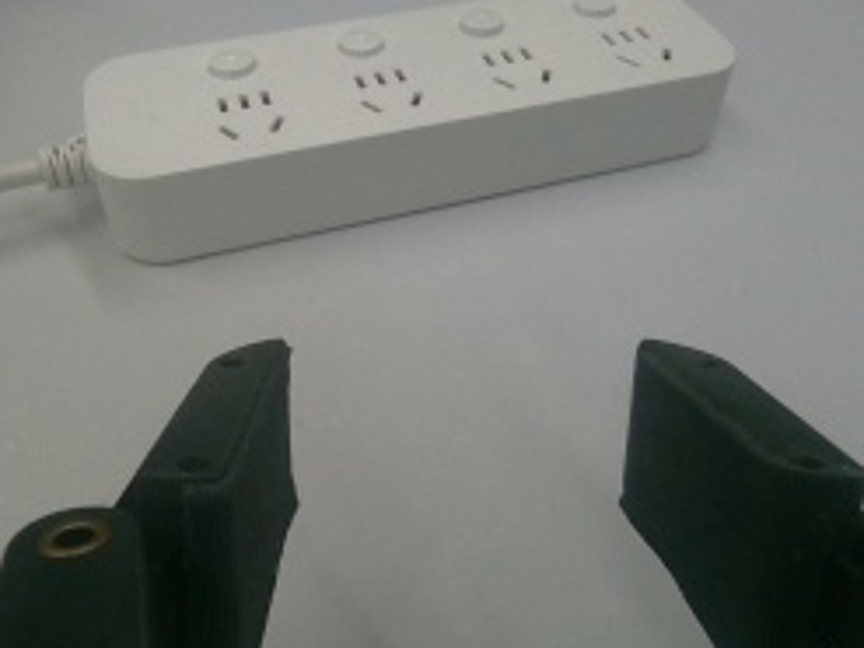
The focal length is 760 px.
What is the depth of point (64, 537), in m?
0.067
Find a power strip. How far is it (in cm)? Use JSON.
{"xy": [292, 131], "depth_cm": 21.4}
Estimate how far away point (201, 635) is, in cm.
7.2
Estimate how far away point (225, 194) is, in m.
0.213
